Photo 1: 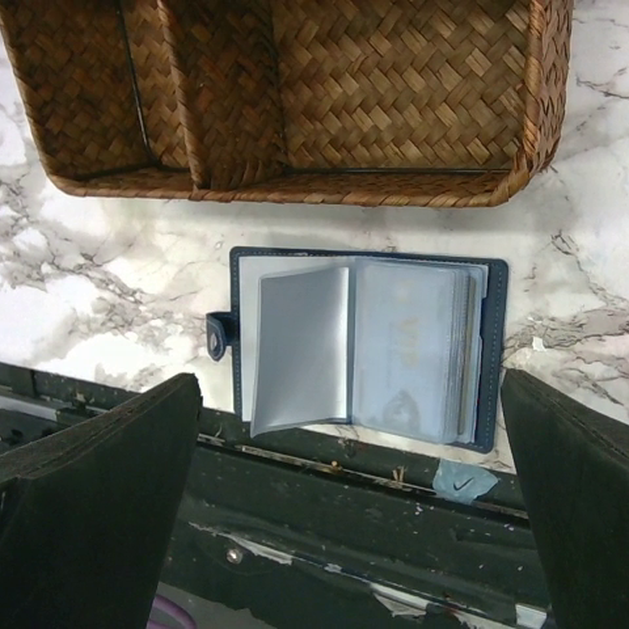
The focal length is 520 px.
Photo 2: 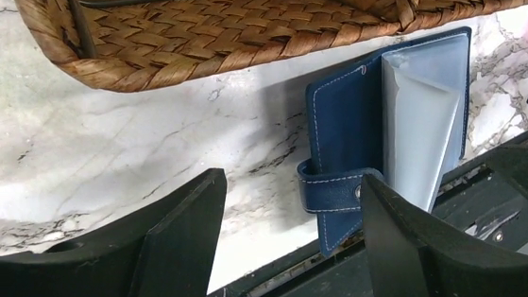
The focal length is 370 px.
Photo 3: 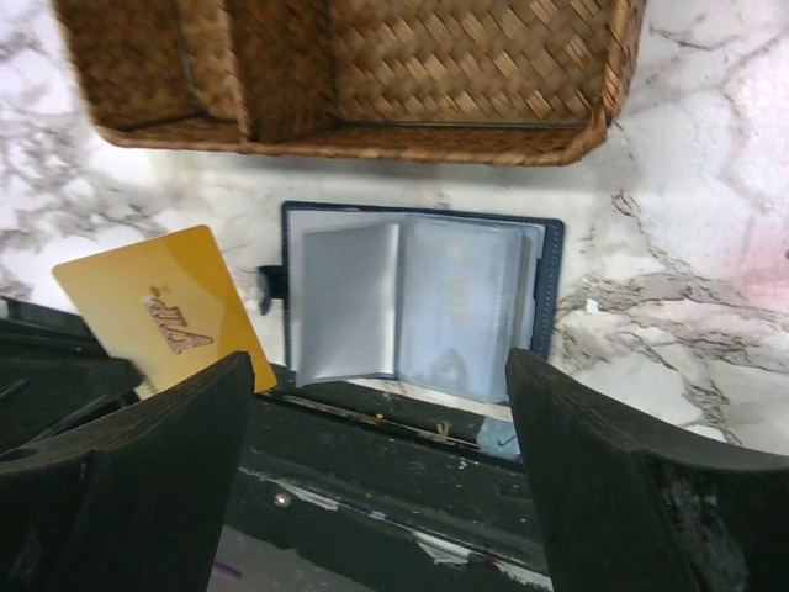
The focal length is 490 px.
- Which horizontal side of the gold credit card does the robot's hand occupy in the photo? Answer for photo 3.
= right
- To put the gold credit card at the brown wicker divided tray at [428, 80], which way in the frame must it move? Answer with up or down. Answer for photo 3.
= up
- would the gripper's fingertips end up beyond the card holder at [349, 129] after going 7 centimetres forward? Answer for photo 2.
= Yes.
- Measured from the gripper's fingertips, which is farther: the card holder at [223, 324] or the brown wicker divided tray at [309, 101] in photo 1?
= brown wicker divided tray
